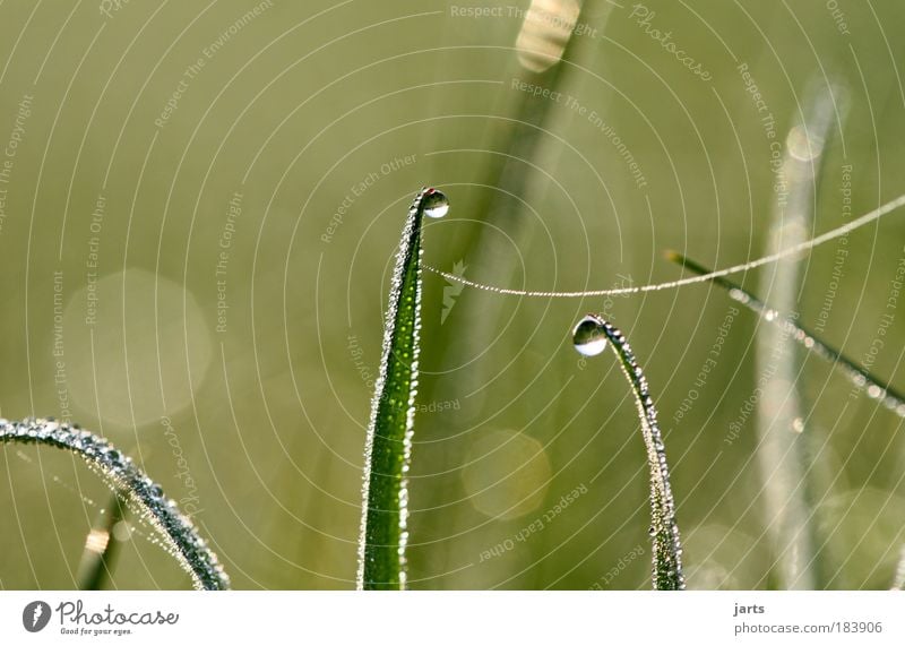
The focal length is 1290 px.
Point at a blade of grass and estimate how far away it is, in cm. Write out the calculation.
Position in the image: (785, 359)
Opposite edges: (782, 586), (809, 91)
Span in pixels = sqrt((809 - 782)**2 + (586 - 91)**2) = 496 px
Physical span ~ 5.5 cm
Distance from the camera = focal length * physical span / span in pixels = 1290 * 5.5 / 496 = 14.3 cm
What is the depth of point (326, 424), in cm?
13.9
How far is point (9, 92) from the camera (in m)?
0.129
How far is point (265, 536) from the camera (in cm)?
13.5
